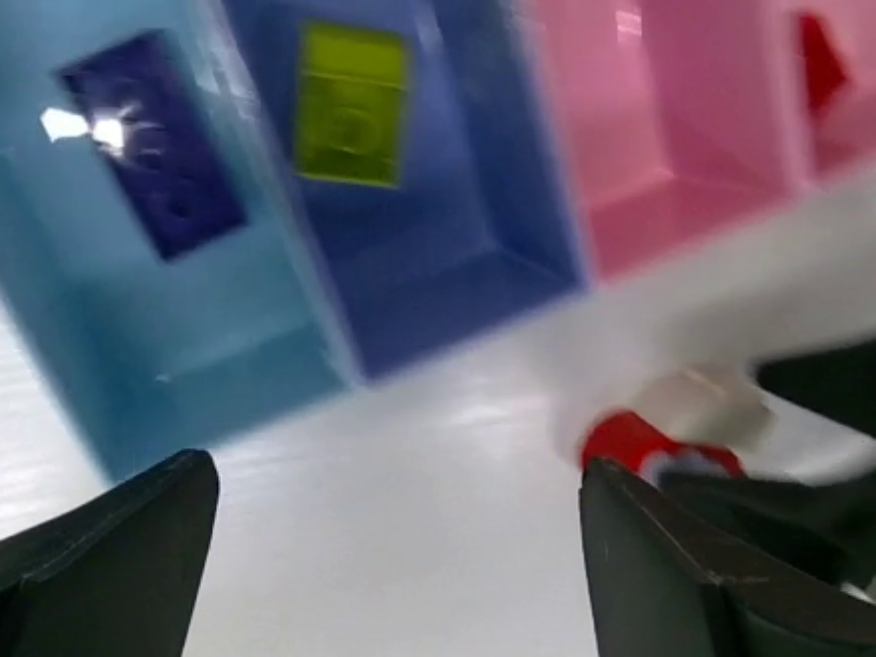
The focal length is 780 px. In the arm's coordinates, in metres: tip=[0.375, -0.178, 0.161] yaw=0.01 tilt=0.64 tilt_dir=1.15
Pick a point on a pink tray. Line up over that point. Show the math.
Pink tray: at (664, 0)
Going straight down, the gripper lands at: (287, 314)
Gap right in the image ≈ 0.127 m
Gap up in the image ≈ 0.105 m
Image right, in the arm's axes = (cos(yaw), sin(yaw)) = (cos(0.01), sin(0.01)) = (1.000, 0.010)
Image up, in the arm's axes = (-sin(yaw), cos(yaw)) = (-0.010, 1.000)
Move = gap right · image right + gap up · image up = 0.127 · (1.000, 0.010) + 0.105 · (-0.010, 1.000) = (0.126, 0.106) m
Goal = tip + move = (0.375, -0.178) + (0.126, 0.106) = (0.501, -0.072) m
Distance to move = √(0.126² + 0.106²) = 0.165 m
Lined up before the move (within 0.02 m)? 0.165 ≥ 0.02, so no
